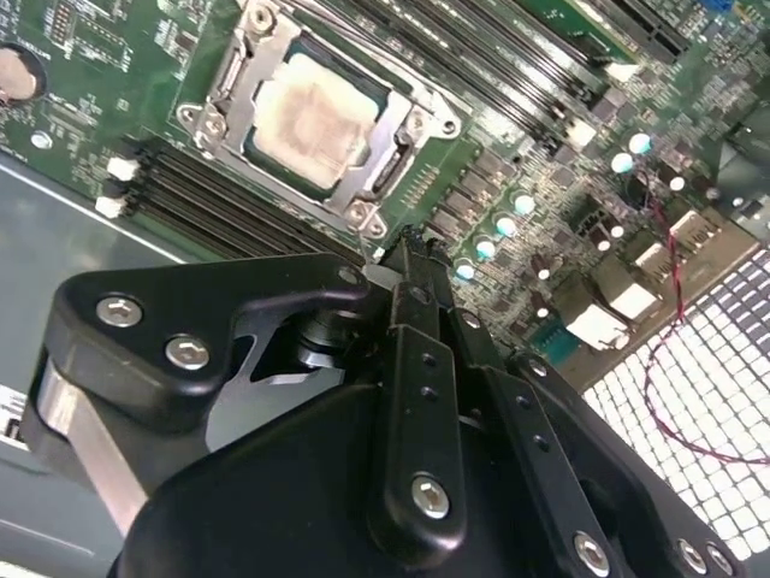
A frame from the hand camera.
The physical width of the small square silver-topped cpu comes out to 48 mm.
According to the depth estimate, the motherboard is 191 mm from the camera.
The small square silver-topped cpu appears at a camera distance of 190 mm.
